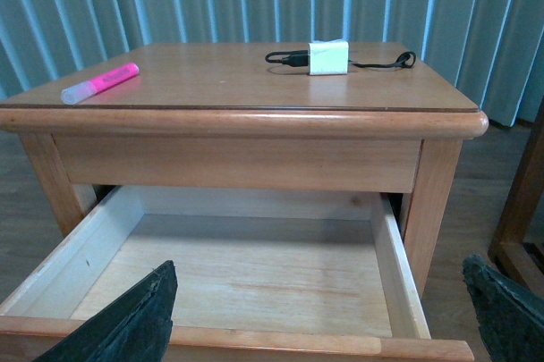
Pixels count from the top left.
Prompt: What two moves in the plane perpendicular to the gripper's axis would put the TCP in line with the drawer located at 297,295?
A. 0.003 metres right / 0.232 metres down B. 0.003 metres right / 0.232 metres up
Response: A. 0.003 metres right / 0.232 metres down

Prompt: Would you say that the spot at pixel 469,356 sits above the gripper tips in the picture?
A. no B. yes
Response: A. no

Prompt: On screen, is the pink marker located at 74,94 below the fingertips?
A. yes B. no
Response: B. no

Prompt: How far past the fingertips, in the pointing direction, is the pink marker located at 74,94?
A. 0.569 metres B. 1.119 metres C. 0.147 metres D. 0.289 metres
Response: D. 0.289 metres

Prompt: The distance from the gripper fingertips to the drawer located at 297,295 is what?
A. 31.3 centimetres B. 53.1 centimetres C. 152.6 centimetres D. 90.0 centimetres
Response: A. 31.3 centimetres

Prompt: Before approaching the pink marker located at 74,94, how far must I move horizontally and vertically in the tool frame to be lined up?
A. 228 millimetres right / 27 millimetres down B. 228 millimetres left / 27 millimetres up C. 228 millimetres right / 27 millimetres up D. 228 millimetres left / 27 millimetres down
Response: D. 228 millimetres left / 27 millimetres down

